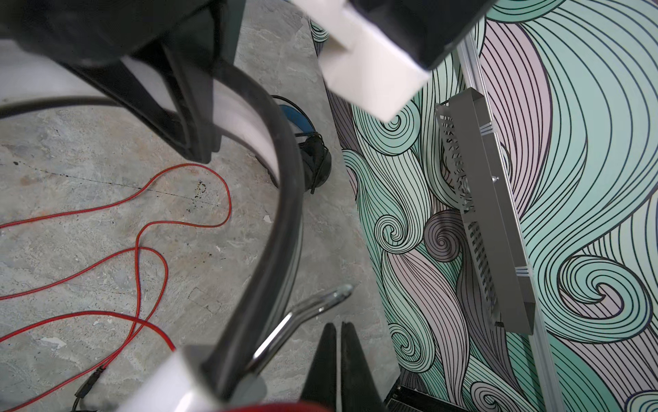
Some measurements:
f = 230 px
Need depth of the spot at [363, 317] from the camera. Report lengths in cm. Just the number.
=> 66.4
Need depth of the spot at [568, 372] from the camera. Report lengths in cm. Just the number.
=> 47.3
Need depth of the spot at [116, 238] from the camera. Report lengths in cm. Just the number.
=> 33.1
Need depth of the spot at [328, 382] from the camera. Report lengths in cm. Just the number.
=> 6.3
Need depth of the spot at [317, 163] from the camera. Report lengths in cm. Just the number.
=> 51.7
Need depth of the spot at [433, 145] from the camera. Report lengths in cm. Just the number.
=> 58.3
